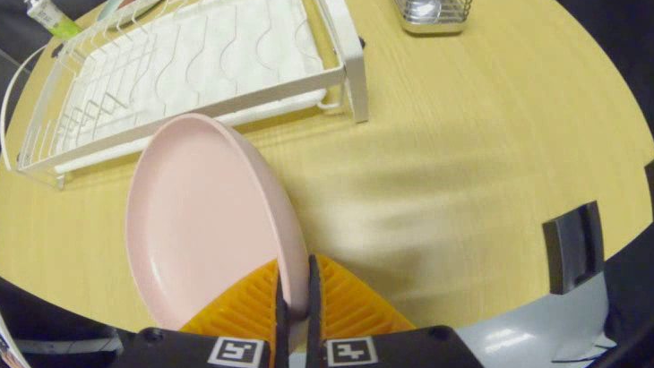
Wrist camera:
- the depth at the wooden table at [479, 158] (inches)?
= 8.1
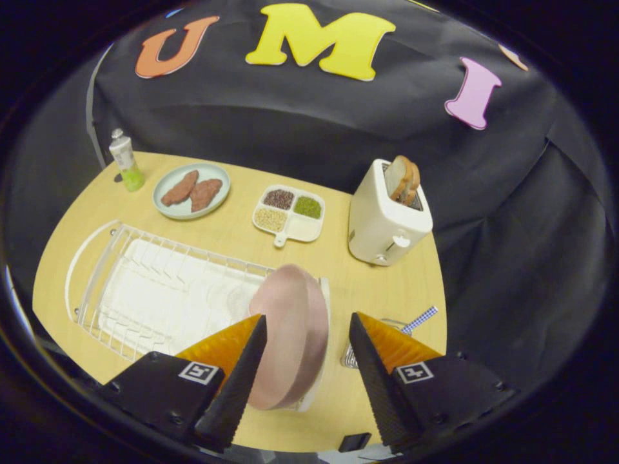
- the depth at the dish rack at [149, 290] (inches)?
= 11.8
